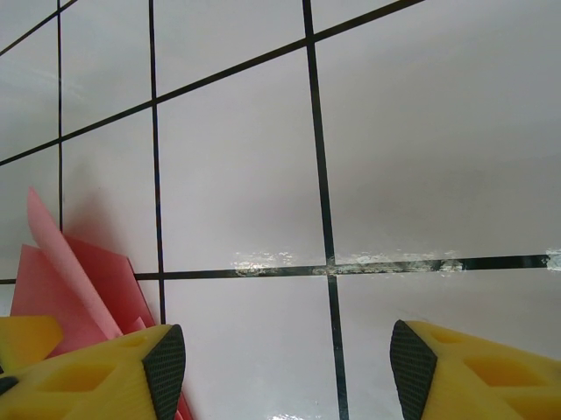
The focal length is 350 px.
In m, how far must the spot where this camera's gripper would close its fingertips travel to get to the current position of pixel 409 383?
0.03

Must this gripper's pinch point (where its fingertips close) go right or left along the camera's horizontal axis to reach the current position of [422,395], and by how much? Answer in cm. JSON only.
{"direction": "right", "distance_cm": 2.9}

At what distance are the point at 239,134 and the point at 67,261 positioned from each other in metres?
0.15

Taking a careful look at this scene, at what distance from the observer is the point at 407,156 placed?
0.13m

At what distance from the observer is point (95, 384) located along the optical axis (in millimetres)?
73

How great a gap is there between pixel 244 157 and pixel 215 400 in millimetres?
119

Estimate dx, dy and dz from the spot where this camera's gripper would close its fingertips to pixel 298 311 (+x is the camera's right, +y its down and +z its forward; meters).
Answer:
(0.006, 0.007, 0.055)

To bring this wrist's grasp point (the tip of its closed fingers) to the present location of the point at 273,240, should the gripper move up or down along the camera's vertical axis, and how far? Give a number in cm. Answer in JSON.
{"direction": "up", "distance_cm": 2.3}

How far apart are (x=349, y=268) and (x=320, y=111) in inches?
2.63

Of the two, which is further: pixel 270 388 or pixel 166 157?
pixel 166 157

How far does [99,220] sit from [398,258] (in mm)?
184

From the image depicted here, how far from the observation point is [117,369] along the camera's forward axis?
2.64 inches

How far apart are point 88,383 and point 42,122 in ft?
0.85

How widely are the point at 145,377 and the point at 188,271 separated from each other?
0.367ft

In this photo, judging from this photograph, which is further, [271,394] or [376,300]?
[271,394]

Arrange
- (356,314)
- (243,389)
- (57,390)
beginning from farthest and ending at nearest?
(243,389) > (356,314) > (57,390)

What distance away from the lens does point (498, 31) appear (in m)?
0.12

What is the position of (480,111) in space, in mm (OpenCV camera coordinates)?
(69, -35, 117)

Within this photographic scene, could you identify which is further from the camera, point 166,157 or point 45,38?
point 45,38

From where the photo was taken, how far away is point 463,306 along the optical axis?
0.384 feet

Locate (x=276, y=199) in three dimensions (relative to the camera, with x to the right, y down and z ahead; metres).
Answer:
(-0.002, -0.007, 0.156)

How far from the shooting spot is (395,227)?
0.425 feet

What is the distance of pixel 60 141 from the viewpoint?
248 mm

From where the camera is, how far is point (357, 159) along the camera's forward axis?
138 mm

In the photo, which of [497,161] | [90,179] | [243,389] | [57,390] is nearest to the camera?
[57,390]

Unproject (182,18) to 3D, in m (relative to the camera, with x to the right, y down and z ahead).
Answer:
(-0.054, -0.109, 0.192)

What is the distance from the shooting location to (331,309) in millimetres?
140
